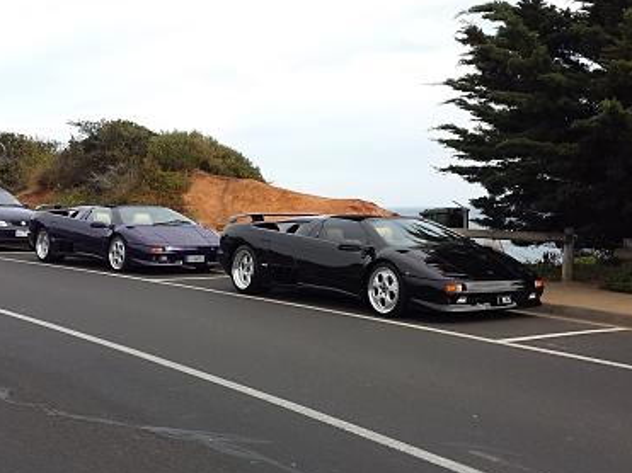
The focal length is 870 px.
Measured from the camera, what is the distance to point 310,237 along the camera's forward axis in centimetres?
1160

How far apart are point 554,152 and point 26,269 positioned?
9054 mm

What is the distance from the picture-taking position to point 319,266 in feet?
37.0

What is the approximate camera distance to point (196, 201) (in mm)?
28784

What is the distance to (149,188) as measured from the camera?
28.9 meters

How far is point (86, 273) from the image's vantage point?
49.0 feet

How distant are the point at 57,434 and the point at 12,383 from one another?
4.70ft

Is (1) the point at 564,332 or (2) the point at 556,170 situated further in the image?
(2) the point at 556,170

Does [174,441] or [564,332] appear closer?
[174,441]

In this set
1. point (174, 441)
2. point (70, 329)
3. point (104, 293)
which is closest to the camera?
point (174, 441)

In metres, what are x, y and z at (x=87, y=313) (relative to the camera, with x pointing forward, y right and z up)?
(10.00, -2.63, -0.89)

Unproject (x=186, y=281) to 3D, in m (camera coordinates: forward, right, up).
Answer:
(14.03, -2.09, -0.73)

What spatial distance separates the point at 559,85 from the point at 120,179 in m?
20.1

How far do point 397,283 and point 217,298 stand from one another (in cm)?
282

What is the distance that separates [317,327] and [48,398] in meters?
3.78

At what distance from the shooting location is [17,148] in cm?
3820

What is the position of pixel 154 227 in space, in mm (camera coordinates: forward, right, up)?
(15784, -2940, 169)

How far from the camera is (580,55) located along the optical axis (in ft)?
43.8

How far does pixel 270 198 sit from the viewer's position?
97.5 ft

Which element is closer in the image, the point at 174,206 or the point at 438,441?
the point at 438,441

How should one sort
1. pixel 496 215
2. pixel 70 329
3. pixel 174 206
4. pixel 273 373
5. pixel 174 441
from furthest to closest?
pixel 174 206 → pixel 496 215 → pixel 70 329 → pixel 273 373 → pixel 174 441

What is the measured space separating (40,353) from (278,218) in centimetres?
698

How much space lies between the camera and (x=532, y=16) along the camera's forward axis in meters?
13.7
